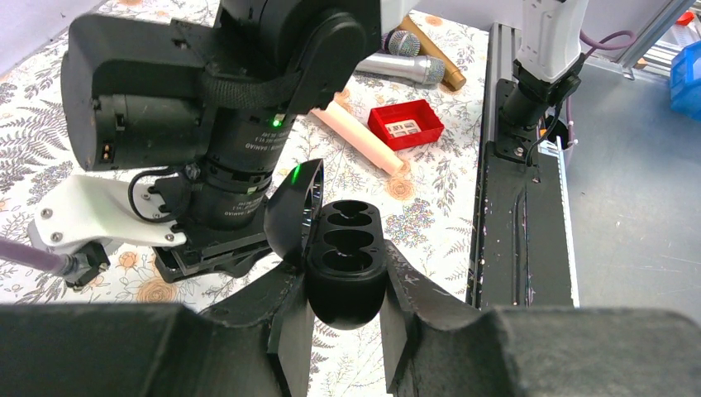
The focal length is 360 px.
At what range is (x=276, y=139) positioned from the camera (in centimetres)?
22.0

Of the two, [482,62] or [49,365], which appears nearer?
[49,365]

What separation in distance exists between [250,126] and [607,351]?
0.655 ft

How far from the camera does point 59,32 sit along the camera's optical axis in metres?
0.580

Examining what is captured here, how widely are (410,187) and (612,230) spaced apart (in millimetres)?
307

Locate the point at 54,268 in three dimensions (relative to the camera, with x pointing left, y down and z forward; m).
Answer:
(0.167, 0.037, 0.196)

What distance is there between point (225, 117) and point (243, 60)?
34 millimetres

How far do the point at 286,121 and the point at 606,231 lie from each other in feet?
1.697

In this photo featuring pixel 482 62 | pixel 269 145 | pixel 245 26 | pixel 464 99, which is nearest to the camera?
pixel 245 26

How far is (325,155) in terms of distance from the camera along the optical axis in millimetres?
517

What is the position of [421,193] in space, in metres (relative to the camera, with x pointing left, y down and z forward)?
(-0.098, -0.013, 0.507)

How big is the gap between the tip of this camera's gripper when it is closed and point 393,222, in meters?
0.328

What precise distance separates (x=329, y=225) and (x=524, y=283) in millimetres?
407

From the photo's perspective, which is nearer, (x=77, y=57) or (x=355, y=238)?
(x=355, y=238)

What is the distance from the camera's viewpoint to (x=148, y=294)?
0.377 metres

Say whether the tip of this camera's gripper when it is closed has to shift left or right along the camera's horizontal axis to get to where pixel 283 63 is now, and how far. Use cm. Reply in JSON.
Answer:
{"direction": "left", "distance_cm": 3.2}

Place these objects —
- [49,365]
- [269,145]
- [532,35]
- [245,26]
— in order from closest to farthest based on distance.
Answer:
[49,365]
[245,26]
[269,145]
[532,35]

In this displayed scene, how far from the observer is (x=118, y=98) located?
152 mm

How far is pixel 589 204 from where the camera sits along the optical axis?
0.538 m

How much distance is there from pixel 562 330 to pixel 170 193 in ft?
0.871

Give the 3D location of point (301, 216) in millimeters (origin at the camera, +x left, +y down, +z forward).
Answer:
(15, 4, 104)

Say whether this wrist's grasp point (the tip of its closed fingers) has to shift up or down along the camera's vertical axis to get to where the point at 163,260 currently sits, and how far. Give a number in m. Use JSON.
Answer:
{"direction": "down", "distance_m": 0.021}

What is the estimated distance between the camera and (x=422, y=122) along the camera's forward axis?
1.887 ft

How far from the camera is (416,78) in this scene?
621 mm

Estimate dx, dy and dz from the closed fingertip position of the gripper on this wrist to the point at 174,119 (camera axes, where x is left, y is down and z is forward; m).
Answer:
(0.084, -0.059, 0.021)

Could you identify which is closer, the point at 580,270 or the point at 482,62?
the point at 580,270

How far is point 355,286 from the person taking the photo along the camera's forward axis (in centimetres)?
9.1
